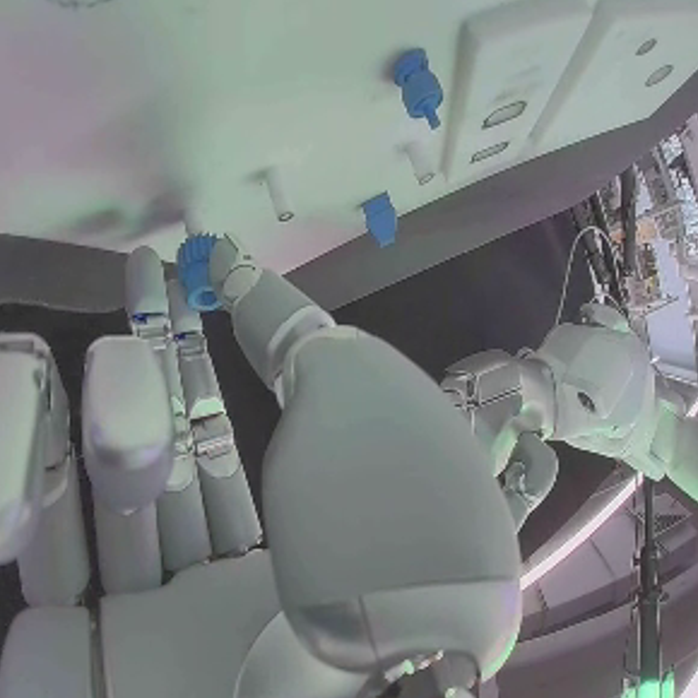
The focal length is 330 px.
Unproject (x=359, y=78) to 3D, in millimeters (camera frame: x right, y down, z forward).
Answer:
(8, -76, 102)

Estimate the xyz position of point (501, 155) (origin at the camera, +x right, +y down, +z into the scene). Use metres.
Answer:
(0.105, -0.100, 0.195)

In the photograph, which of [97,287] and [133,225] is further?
[97,287]

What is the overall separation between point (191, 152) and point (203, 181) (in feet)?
0.063

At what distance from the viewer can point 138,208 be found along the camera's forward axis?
0.109 meters

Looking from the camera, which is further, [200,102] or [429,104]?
[429,104]

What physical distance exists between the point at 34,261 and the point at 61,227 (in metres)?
0.027

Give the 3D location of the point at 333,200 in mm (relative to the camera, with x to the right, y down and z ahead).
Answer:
(-8, -73, 193)

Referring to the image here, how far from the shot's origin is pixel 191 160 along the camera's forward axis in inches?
3.98

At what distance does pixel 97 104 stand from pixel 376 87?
0.095 metres

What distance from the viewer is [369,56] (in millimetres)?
93

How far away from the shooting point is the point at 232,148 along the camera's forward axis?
107 mm

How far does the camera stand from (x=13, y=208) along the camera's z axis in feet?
0.211

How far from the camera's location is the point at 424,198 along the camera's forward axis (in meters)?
0.252

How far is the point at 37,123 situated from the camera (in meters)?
0.049

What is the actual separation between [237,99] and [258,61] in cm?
1.4

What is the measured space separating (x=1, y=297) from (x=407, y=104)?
200mm

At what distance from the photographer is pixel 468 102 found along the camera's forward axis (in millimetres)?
124

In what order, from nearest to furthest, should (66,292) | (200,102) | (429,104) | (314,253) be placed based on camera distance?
(200,102)
(429,104)
(66,292)
(314,253)

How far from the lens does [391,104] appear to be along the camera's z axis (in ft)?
0.405

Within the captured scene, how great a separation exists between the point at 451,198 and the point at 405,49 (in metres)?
0.193

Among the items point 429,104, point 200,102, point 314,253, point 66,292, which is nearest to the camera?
point 200,102

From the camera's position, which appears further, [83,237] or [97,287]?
[97,287]
